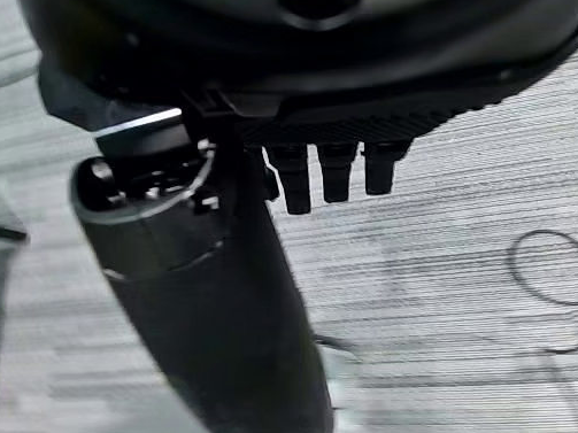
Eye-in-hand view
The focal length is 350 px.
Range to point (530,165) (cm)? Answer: 57.7cm
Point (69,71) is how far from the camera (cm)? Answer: 5.3cm
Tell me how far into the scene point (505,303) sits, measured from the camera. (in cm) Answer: 53.3cm
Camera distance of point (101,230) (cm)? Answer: 5.5cm
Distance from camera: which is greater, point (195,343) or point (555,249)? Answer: point (555,249)
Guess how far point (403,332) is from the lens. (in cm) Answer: 55.3cm
